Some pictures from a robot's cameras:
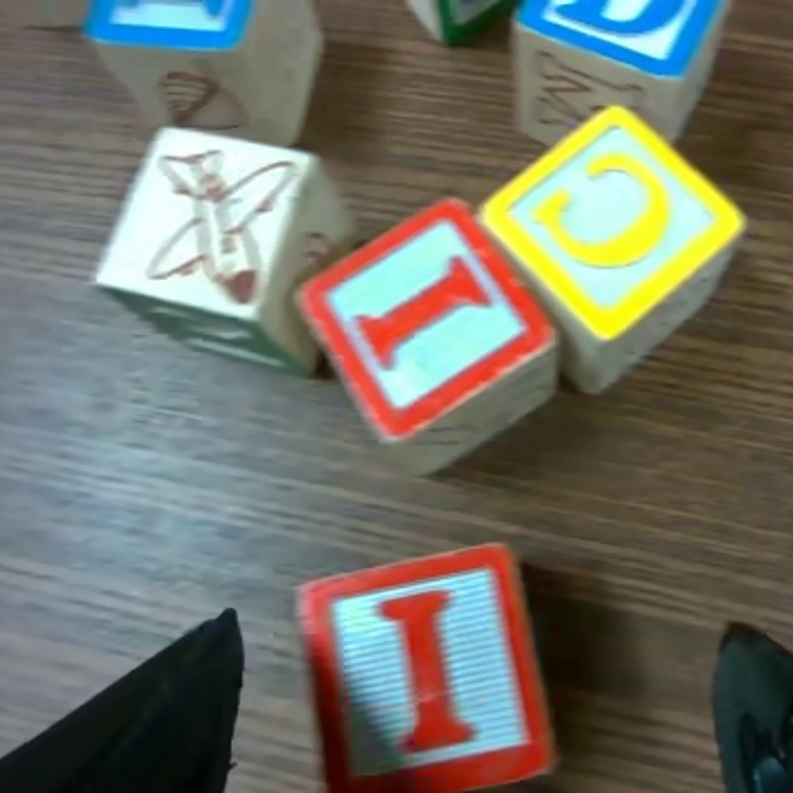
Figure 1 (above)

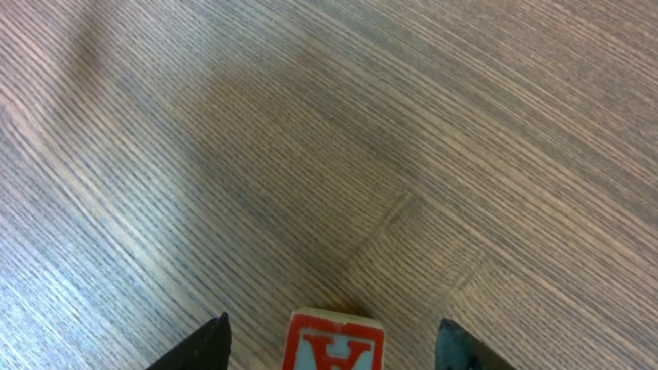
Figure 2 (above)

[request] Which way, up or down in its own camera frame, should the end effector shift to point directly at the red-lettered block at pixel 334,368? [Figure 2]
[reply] down
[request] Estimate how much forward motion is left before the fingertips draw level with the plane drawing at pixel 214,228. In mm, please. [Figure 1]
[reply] 42
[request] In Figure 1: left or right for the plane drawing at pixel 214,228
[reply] left
